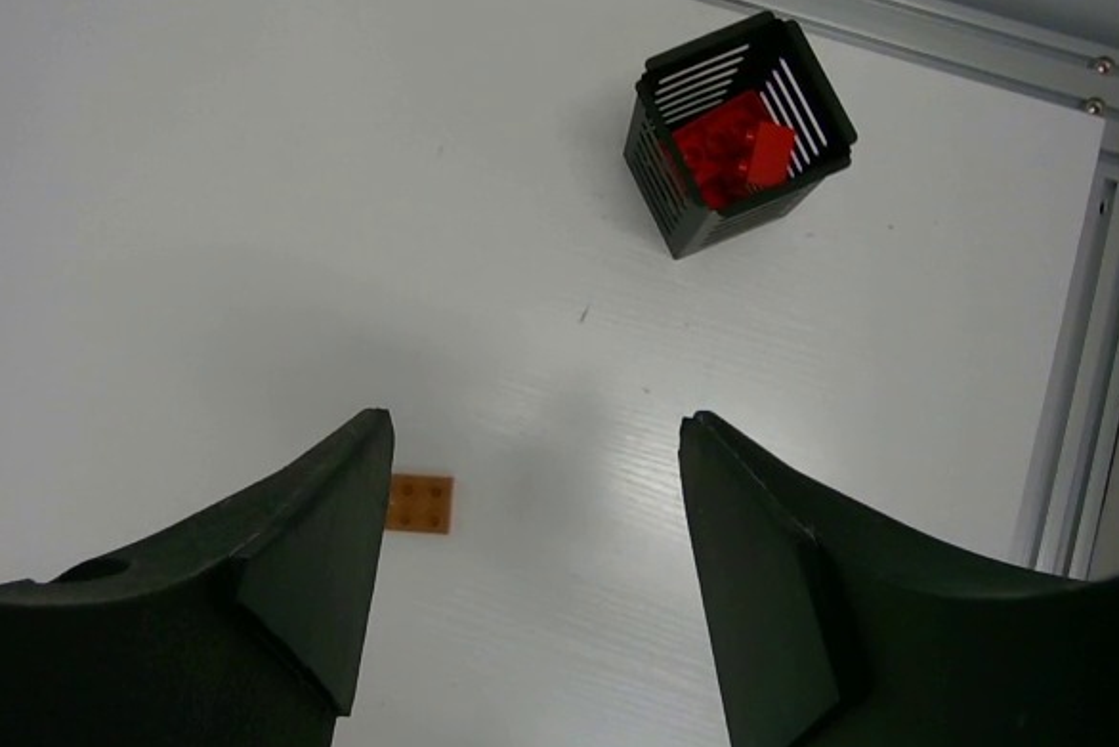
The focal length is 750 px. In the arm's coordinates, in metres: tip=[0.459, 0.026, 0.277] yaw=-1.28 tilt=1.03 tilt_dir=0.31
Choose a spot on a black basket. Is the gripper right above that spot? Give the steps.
Black basket: pixel (760, 56)
Where the gripper would land: (557, 439)
Offset right in the picture ≈ 0.109 m
Offset up in the picture ≈ 0.193 m
Picture right, in the arm's axes = (cos(yaw), sin(yaw)) = (cos(-1.28), sin(-1.28)) = (0.287, -0.958)
Picture up, in the arm's axes = (-sin(yaw), cos(yaw)) = (0.958, 0.287)
Move = offset right · picture right + offset up · picture up = 0.109 · (0.287, -0.958) + 0.193 · (0.958, 0.287) = (0.216, -0.049) m
Goal = tip + move = (0.459, 0.026) + (0.216, -0.049) = (0.675, -0.023) m
Distance to move = √(0.216² + (-0.049)²) = 0.221 m
Lined up (within 0.02 m)? 0.221 ≥ 0.02, so no
